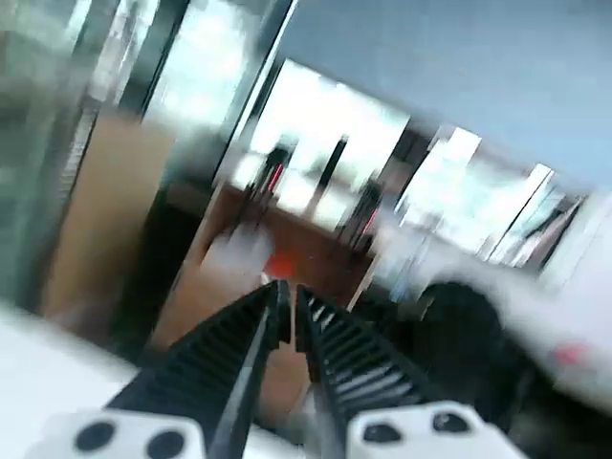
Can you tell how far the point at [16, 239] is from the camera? 1.244 m
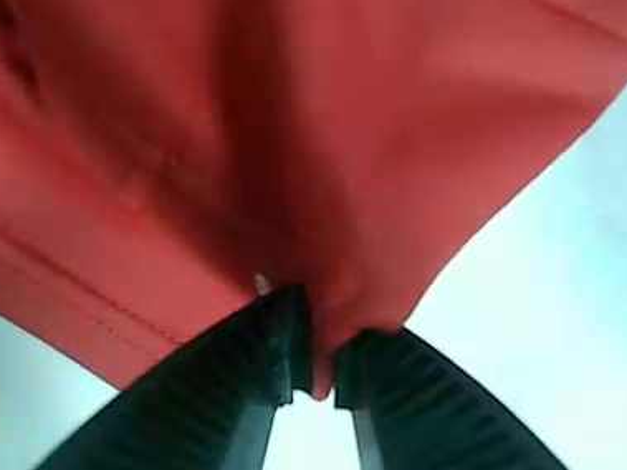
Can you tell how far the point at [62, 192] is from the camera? 0.166 m
